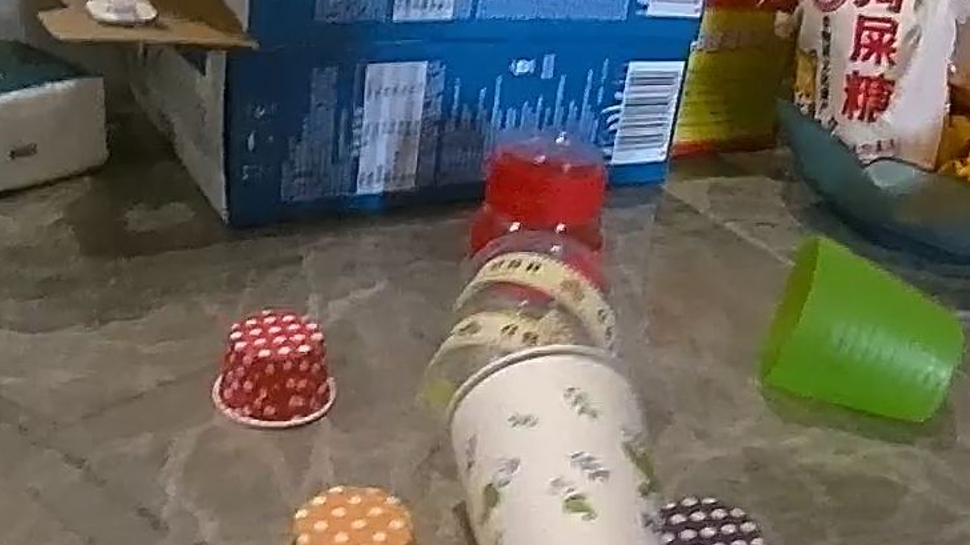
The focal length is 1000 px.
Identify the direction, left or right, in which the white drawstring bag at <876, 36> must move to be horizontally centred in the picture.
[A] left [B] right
[A]
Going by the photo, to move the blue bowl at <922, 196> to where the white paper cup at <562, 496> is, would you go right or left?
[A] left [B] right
[A]
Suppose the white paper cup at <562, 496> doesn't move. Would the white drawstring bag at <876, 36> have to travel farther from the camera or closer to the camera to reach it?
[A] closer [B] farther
[A]
